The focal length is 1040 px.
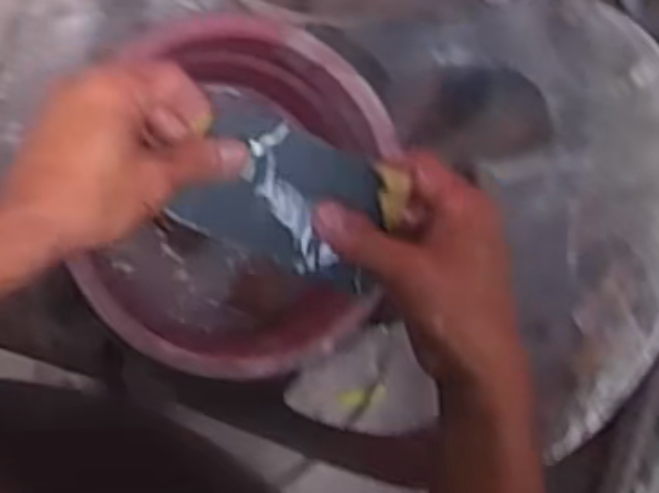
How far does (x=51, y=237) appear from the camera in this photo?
46.8 cm

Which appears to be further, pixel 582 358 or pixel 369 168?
pixel 582 358

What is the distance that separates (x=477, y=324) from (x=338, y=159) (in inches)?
4.21

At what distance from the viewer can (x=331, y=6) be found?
156.7cm

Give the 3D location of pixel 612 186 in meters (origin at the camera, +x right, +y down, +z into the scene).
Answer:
(0.207, -0.042, 0.798)

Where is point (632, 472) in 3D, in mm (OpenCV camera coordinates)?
(217, 163, 759)

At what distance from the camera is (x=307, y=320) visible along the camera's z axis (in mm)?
863

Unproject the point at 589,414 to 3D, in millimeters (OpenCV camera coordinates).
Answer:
(178, 116, 727)

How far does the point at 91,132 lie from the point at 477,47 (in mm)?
510

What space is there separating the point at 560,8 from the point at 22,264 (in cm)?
52.5

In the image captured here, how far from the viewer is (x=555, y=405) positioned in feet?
2.462

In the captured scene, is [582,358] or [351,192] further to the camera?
[582,358]

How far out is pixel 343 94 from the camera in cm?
88.3

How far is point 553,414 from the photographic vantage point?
74.9cm

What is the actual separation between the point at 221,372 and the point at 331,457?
0.131 meters

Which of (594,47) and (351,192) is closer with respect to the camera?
(351,192)

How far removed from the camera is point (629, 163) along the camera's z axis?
77.7cm

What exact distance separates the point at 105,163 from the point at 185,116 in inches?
2.83

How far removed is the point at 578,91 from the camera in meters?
0.825

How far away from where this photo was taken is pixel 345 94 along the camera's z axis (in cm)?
88.2

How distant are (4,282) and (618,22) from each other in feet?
1.653
